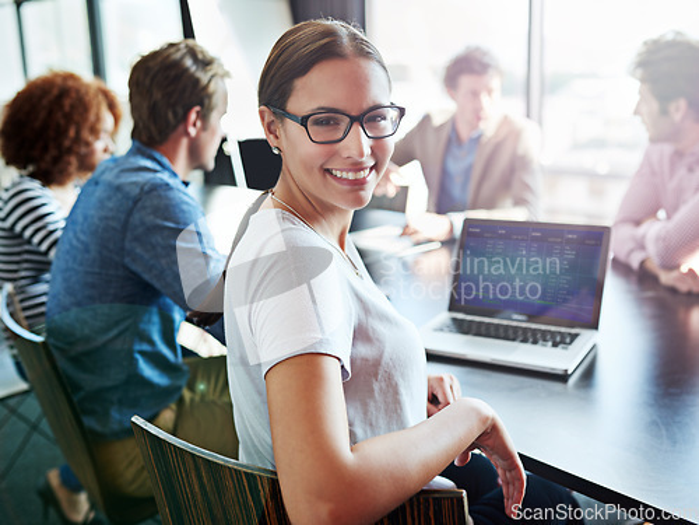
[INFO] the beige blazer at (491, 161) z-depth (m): 3.07
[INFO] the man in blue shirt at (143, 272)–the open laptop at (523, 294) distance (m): 0.76
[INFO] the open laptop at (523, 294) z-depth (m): 1.79
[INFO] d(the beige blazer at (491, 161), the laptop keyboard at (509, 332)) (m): 1.42
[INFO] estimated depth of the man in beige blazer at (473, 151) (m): 3.12
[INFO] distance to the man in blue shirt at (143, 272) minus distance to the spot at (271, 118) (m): 0.45
